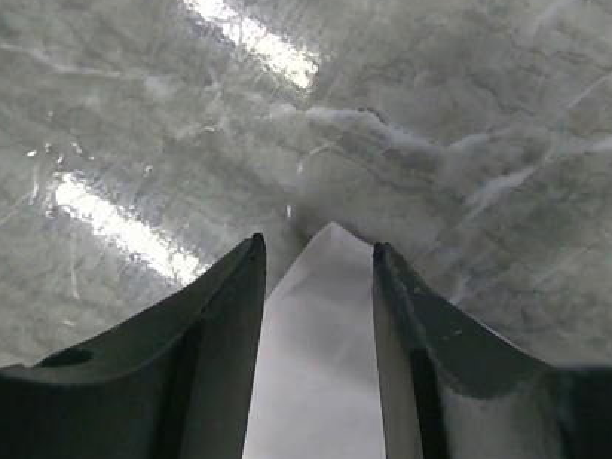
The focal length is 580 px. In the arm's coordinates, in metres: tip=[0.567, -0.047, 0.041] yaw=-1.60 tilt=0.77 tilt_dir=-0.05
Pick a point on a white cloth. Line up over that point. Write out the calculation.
White cloth: at (315, 452)
Going straight down, the gripper lands at: (320, 236)
Gap right in the image ≈ -0.001 m
Gap up in the image ≈ -0.070 m
Image right, in the arm's axes = (cos(yaw), sin(yaw)) = (cos(-1.60), sin(-1.60)) = (-0.029, -1.000)
Image up, in the arm's axes = (-sin(yaw), cos(yaw)) = (1.000, -0.029)
Move = gap right × image right + gap up × image up = -0.001 × (-0.029, -1.000) + (-0.070) × (1.000, -0.029) = (-0.070, 0.003) m
New position = tip + move = (0.567, -0.047) + (-0.070, 0.003) = (0.497, -0.044) m
Distance to move = √((-0.070)² + 0.003²) = 0.070 m
Lined up already (within 0.02 m)? 0.070 ≥ 0.02, so no
